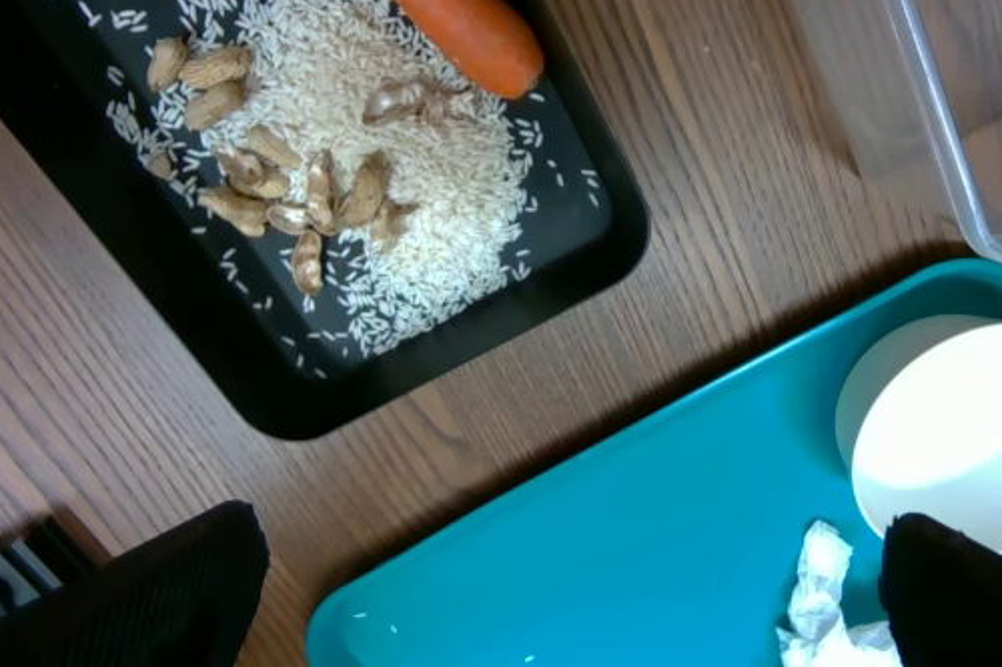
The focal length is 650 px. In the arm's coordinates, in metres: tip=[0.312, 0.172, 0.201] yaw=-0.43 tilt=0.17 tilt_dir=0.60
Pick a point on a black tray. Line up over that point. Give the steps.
Black tray: at (15, 35)
Where the gripper would land: (535, 241)
Offset right in the image ≈ -0.195 m
Offset up in the image ≈ 0.082 m
Image right, in the arm's axes = (cos(yaw), sin(yaw)) = (cos(-0.43), sin(-0.43)) = (0.909, -0.417)
Image up, in the arm's axes = (-sin(yaw), cos(yaw)) = (0.417, 0.909)
Move = offset right * image right + offset up * image up = -0.195 * (0.909, -0.417) + 0.082 * (0.417, 0.909) = (-0.143, 0.156) m
Target = tip + move = (0.312, 0.172) + (-0.143, 0.156) = (0.169, 0.328) m
Distance to move = sqrt((-0.143)^2 + 0.156^2) = 0.212 m
Lined up before moving (within 0.02 m)? 0.212 >= 0.02, so no
